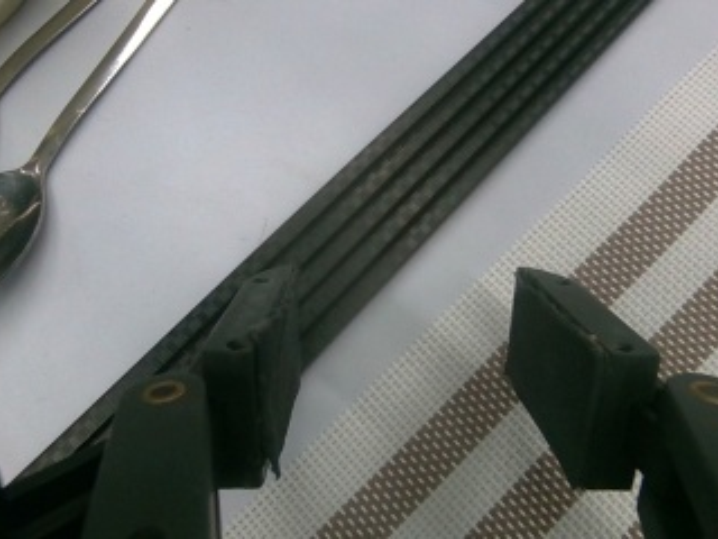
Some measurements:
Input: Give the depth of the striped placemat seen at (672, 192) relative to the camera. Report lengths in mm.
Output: 119 millimeters
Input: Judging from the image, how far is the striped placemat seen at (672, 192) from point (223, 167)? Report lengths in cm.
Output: 11.3 centimeters
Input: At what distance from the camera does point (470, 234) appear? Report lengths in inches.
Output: 4.7 inches
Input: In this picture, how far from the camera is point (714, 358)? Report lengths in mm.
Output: 110 millimeters
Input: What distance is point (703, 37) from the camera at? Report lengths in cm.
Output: 12.7 centimeters
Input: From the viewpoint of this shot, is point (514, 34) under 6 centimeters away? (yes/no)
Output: No
